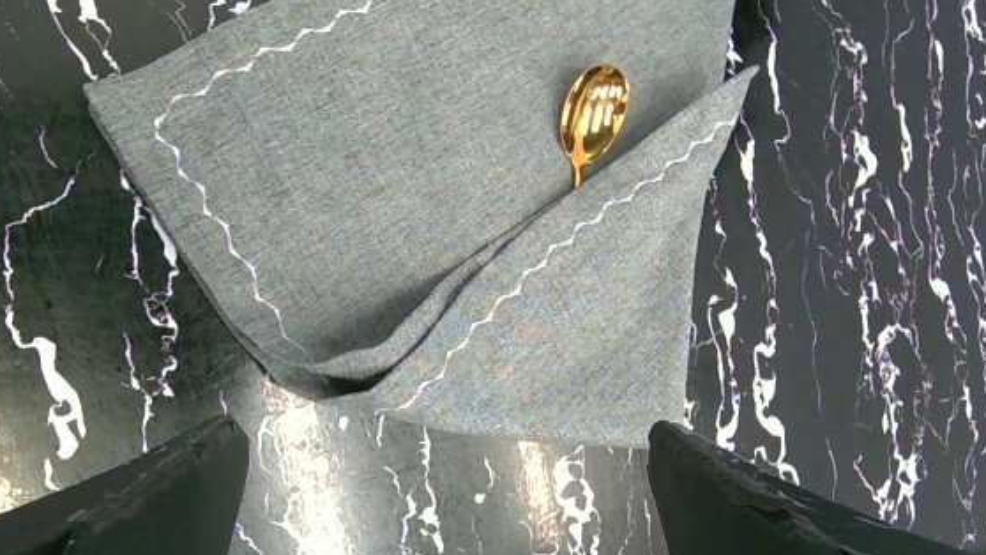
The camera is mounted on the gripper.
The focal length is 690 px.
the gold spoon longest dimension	0.063 m
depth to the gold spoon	0.381 m
